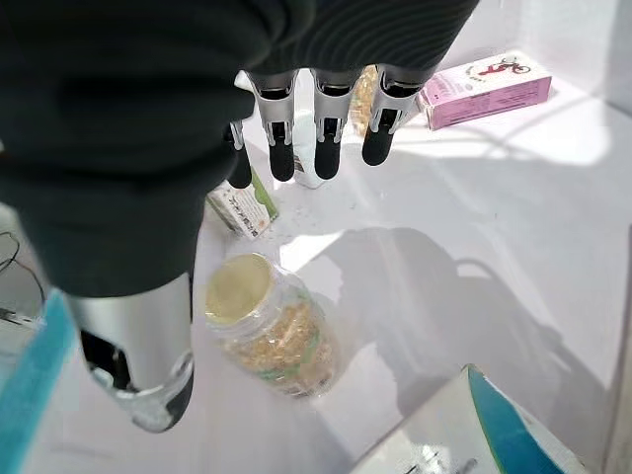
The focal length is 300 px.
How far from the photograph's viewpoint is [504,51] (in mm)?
328

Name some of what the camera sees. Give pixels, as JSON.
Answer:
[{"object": "small green-and-white box", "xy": [243, 207]}, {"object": "pink medicine box", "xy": [489, 91]}]
